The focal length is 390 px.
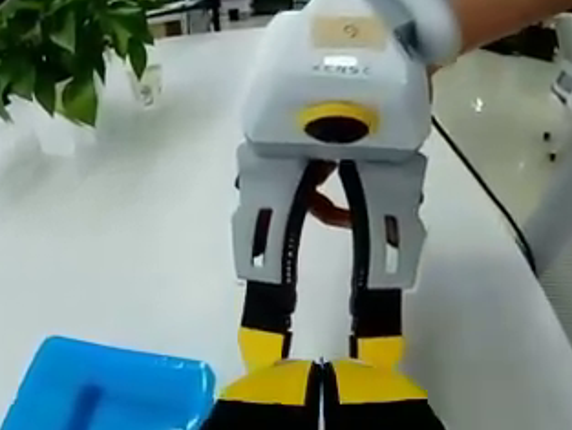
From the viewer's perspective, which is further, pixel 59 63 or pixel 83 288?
pixel 59 63

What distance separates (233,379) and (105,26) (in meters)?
0.495

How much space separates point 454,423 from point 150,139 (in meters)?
0.573

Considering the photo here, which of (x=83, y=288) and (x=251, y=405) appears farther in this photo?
(x=83, y=288)

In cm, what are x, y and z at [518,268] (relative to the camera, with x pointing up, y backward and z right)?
(-5.2, -30.1, 20.8)

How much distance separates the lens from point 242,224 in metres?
0.181

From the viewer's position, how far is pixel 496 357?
0.234m

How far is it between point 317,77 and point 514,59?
5501 mm

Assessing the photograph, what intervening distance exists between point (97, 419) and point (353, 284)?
0.200 m

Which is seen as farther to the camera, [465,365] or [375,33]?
[465,365]

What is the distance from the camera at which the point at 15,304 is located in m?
0.305

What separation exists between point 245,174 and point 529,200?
1995mm

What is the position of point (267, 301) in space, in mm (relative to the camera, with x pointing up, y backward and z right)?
(-40, -175, -9)

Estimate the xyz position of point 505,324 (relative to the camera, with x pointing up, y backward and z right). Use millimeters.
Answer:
(-88, -256, 167)

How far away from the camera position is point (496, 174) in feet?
6.405

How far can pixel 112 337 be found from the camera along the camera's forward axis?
0.279 metres

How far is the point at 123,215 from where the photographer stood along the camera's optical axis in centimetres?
42.3

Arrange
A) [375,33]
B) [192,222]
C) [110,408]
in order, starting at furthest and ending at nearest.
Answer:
[192,222] > [110,408] > [375,33]

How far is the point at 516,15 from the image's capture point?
0.643 ft

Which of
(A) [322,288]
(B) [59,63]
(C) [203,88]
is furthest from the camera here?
(C) [203,88]

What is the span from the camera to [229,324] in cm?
28.8

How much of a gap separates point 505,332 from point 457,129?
100.60 inches

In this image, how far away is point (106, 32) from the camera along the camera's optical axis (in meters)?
0.478
